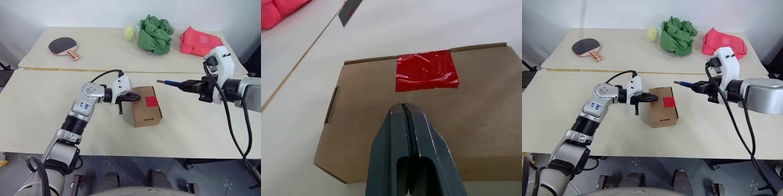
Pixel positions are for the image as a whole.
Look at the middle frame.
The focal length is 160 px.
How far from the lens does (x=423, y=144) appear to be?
61 mm

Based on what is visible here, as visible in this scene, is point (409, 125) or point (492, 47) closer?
point (409, 125)

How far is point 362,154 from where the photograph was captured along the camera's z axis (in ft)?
0.293

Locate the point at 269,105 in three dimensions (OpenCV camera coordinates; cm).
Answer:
(-16.9, 1.0, 22.2)

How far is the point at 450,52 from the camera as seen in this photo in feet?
0.421

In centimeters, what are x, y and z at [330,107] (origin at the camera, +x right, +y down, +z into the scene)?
(-4.4, 0.7, 11.6)

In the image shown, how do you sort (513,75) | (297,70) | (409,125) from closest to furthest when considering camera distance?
(409,125), (513,75), (297,70)

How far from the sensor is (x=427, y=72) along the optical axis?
0.394ft

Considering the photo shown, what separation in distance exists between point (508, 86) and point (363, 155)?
0.320 feet

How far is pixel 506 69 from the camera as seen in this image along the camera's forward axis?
10.8 cm

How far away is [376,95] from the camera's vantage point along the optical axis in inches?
4.55

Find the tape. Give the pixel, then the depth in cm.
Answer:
(426,75), 11.9 cm

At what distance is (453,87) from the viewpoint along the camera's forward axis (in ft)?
0.352

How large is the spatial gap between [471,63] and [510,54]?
0.029 meters

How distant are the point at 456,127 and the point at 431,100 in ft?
0.077

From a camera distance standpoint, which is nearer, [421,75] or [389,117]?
[389,117]

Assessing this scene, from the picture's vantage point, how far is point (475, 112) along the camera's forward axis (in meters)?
0.092
